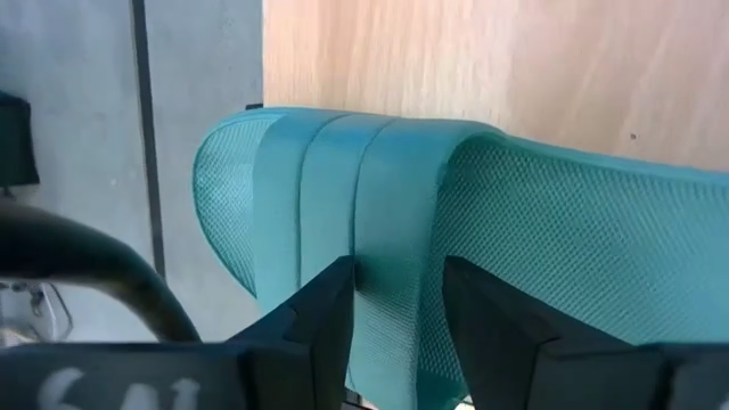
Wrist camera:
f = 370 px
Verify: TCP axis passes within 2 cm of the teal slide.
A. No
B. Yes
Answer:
A
